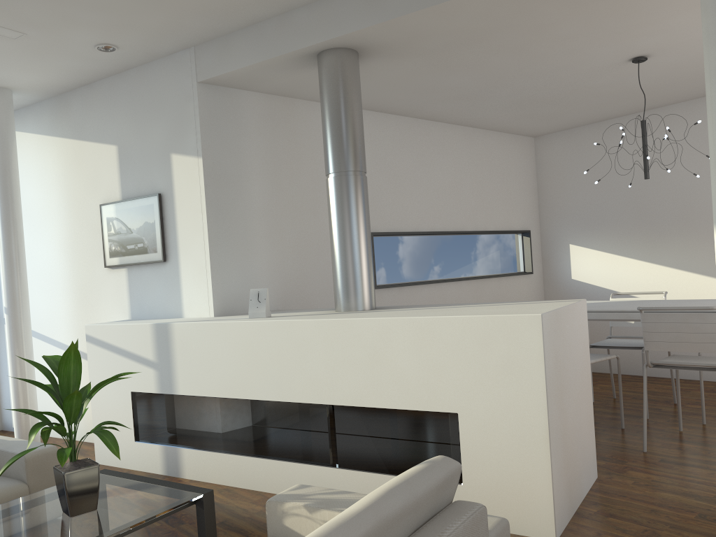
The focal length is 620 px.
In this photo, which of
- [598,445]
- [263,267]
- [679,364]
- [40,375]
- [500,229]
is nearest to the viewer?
[679,364]

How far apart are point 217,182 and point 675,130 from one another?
3638mm

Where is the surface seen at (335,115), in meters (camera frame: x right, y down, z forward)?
(-0.12, -0.87, 3.19)

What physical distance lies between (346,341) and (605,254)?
11.5 feet

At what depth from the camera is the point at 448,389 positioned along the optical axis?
249cm

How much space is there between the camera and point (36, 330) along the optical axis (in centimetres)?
456

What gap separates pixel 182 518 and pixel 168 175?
198 cm

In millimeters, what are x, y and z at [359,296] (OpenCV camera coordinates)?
(5, 59, 3202)

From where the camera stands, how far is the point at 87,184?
415 cm

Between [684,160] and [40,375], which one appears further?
[684,160]

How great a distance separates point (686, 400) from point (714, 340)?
1.50 m

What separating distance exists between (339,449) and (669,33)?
277 centimetres

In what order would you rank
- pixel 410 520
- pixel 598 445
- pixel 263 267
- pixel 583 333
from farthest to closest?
pixel 263 267, pixel 598 445, pixel 583 333, pixel 410 520

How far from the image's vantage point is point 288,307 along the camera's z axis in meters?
3.94

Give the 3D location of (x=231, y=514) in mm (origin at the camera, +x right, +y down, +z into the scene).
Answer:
(-566, 1030, 2782)

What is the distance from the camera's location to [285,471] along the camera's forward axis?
117 inches

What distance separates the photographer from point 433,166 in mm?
4906

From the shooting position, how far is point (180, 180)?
3.68 m

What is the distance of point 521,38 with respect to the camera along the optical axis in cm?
322

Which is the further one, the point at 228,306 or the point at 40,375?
the point at 40,375

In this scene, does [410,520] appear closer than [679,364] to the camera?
Yes

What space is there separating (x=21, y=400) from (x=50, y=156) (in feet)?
5.51

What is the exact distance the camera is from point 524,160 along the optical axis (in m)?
5.75
